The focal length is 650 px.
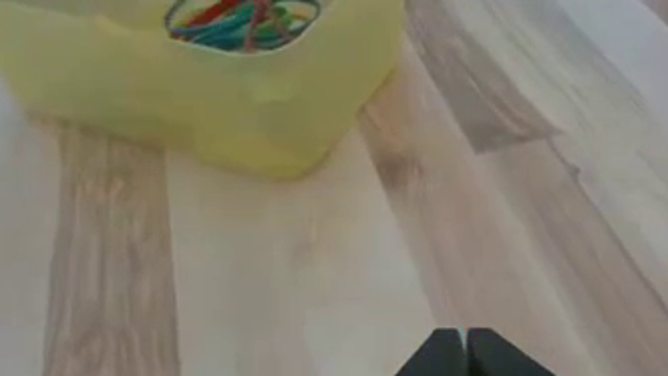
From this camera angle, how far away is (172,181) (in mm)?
293

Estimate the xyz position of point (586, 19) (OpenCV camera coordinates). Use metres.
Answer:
(0.137, -0.092, 0.350)

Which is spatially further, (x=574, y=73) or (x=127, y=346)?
(x=574, y=73)

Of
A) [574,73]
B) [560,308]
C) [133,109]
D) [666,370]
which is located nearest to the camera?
[666,370]

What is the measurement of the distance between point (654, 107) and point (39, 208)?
0.275 meters

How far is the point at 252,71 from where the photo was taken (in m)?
0.243

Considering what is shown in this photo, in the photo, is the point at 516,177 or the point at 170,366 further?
the point at 516,177

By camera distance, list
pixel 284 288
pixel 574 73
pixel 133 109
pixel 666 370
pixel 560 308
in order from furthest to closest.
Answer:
pixel 574 73 → pixel 133 109 → pixel 284 288 → pixel 560 308 → pixel 666 370

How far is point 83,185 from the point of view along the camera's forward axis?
297 millimetres

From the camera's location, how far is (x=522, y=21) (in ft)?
1.166

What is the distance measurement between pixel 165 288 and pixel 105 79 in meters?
0.096

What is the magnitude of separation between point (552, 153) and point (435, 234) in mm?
68

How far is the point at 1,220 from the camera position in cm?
28.8

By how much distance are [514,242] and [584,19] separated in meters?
0.169

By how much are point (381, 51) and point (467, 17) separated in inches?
3.03

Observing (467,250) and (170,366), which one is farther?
(467,250)

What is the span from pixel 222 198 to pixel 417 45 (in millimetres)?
139

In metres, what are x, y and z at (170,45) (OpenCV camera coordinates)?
(-0.058, -0.051, 0.248)

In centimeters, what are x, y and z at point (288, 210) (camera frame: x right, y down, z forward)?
(-1.8, 0.9, 27.1)

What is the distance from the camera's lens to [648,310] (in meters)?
0.213

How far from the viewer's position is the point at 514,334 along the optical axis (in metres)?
0.213

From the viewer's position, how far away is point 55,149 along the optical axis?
319 mm

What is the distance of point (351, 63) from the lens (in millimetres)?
288
